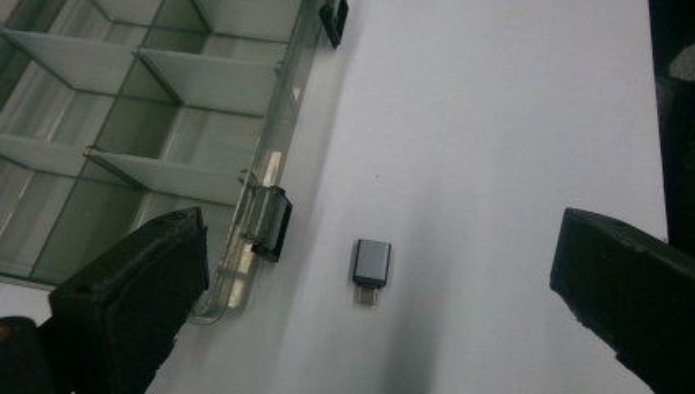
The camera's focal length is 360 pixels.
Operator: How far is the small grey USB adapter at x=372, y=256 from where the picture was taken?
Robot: 15.3 centimeters
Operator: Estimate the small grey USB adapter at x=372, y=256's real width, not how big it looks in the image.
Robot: 1.4 centimeters
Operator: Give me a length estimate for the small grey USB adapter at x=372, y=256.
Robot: 2.6 centimeters
